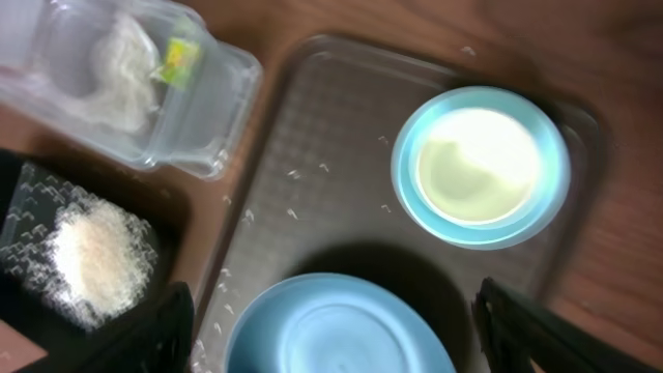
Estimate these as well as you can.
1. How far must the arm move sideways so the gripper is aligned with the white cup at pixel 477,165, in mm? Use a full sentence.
The lateral shift required before the jaws line up with the white cup at pixel 477,165 is 127 mm right.
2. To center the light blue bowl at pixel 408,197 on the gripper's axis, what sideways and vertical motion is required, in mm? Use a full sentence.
The alignment correction needed for the light blue bowl at pixel 408,197 in the gripper's own frame is 62 mm right and 48 mm down.
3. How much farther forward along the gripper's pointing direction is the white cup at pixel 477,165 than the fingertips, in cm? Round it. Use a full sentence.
Along the tool axis, the white cup at pixel 477,165 sits beyond the tool tip by 20 cm.
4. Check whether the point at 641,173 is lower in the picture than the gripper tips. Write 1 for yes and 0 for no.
0.
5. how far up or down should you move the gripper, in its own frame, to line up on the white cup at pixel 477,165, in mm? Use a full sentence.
The up/down offset of the white cup at pixel 477,165 from the tool axis, in the gripper frame, is 34 mm down.
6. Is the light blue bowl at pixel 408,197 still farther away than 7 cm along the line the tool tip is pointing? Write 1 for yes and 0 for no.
1
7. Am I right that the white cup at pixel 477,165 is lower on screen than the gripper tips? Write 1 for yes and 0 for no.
0.
